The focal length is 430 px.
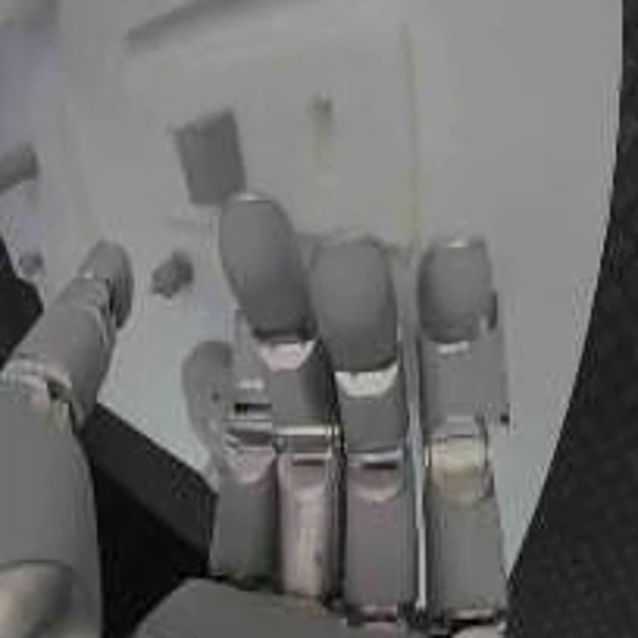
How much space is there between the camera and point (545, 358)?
4.87 inches

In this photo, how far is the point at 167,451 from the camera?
31.6 centimetres

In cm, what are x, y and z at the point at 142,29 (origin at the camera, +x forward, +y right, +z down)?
(14.0, -6.4, -9.3)

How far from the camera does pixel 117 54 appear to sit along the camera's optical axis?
151 millimetres

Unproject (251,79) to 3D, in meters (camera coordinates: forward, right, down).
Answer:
(0.121, -0.018, -0.059)

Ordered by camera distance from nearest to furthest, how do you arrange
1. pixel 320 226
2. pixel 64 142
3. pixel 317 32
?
pixel 317 32 < pixel 320 226 < pixel 64 142

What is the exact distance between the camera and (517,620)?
0.181 m

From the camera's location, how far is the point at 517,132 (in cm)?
10.4

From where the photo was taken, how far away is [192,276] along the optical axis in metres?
0.188

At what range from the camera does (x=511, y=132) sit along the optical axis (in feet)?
0.342

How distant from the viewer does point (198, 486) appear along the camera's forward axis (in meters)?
0.311

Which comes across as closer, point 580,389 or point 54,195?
point 580,389

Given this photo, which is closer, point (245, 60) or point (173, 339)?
point (245, 60)

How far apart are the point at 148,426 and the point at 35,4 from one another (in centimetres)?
24.2

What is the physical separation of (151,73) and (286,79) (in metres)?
0.066

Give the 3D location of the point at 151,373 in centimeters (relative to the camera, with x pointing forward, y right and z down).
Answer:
(25.6, -10.8, 2.9)

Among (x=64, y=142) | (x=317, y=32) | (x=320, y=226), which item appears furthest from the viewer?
(x=64, y=142)

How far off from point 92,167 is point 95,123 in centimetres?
2.2

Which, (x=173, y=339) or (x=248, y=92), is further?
(x=173, y=339)

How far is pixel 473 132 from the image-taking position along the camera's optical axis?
0.358ft

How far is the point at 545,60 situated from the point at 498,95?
14 mm

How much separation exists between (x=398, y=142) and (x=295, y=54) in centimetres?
3.5
